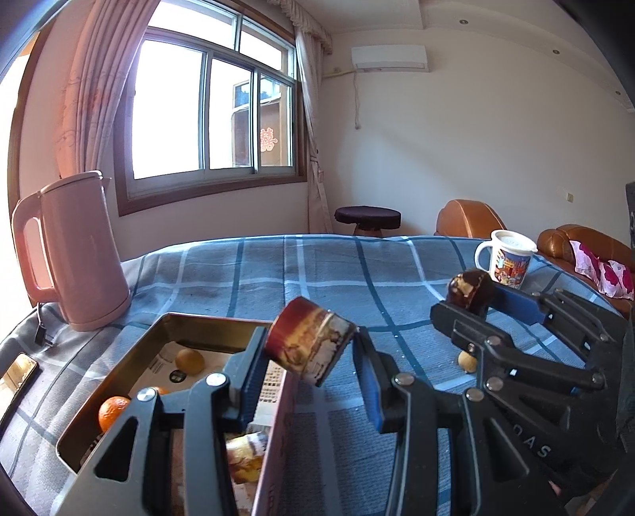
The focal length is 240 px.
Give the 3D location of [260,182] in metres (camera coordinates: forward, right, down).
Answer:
(1.708, -0.374, -0.668)

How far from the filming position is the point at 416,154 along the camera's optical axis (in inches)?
81.03

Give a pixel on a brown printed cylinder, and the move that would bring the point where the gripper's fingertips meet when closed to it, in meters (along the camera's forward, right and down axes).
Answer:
(302, 341), offset (-0.037, -0.003, -0.007)

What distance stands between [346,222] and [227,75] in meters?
1.562

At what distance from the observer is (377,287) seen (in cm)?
36.7

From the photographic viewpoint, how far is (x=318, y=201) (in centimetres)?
237.5

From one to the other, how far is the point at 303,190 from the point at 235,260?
6.775ft

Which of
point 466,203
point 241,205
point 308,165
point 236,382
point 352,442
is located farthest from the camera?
point 308,165

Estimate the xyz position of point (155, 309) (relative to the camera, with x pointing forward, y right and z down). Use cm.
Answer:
(30.3, -22.9, 5.6)

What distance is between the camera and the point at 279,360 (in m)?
0.097

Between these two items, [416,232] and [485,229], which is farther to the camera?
[416,232]

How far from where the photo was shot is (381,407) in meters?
0.068

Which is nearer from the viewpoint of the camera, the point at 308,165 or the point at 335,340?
the point at 335,340

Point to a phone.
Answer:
(18, 375)

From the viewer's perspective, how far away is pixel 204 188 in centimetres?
125.6

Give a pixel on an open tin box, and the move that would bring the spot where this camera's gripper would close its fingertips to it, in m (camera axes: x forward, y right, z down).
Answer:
(171, 320), offset (0.097, -0.150, 0.018)

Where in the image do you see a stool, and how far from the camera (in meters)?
[367,218], 1.982 meters

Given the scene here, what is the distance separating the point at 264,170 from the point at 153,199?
1.051m

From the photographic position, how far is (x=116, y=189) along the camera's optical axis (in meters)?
0.768

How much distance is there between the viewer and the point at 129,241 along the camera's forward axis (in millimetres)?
889

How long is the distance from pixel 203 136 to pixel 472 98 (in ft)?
8.112

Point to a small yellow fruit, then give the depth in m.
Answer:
[189, 360], 0.201 m

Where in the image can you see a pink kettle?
(76, 254)
